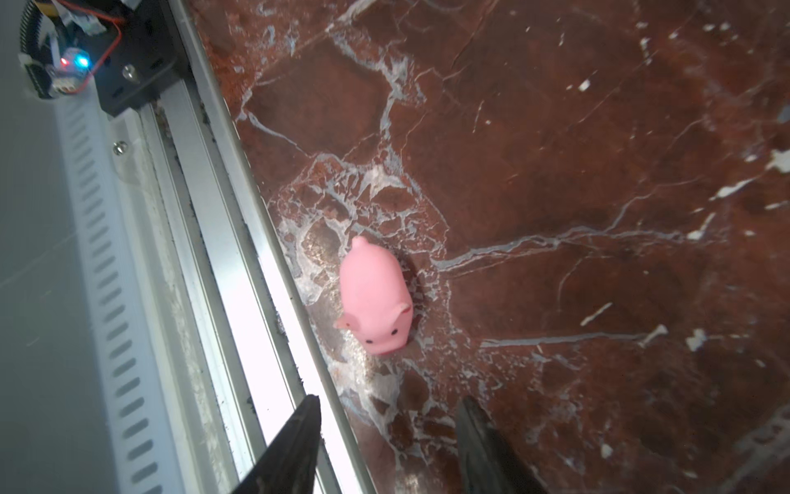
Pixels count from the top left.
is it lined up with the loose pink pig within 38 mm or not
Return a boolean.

true

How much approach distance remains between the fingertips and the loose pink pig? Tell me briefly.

The gripper's remaining advance to be level with the loose pink pig is 35 mm.

